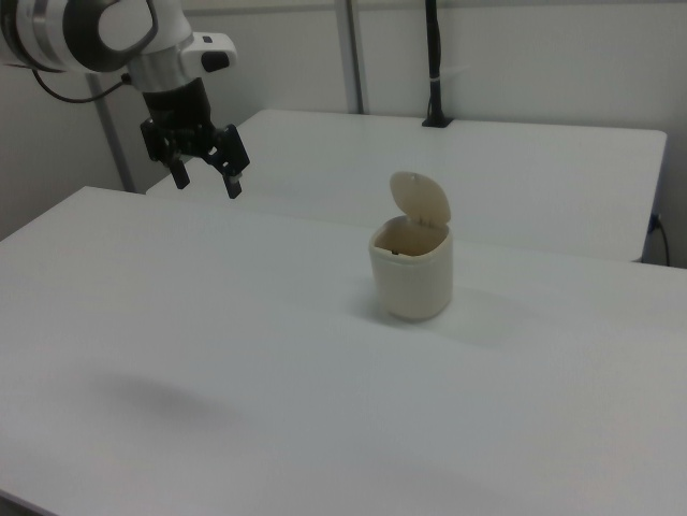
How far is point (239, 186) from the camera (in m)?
0.879
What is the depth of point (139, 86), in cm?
77.4
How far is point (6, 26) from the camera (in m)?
0.673
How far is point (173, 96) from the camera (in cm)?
78.5
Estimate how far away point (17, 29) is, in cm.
66.7
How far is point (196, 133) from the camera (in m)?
0.830
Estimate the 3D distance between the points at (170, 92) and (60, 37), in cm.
17.4
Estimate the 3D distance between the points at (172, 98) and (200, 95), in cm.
3.8
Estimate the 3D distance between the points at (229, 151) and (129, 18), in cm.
20.3
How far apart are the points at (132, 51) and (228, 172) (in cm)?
20.8
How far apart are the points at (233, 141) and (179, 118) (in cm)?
7.1
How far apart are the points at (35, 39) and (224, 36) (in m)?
0.229
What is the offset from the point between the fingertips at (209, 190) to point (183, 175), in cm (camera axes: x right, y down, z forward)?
-4.0, -2.2, 1.1
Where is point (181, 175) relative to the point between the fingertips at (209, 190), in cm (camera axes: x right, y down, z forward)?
-4.1, -2.2, 0.9
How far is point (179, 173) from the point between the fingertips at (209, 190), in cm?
5.0
